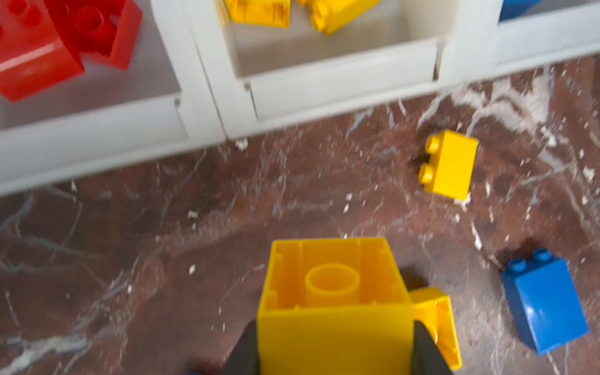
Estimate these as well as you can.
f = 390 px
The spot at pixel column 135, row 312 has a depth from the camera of 0.216 metres.
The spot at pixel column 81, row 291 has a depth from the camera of 0.215 metres.
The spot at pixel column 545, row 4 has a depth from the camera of 0.217 metres.
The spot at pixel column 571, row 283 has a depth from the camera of 0.208 metres.
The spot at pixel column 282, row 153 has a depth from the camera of 0.217 metres.
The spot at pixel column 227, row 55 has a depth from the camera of 0.151 metres.
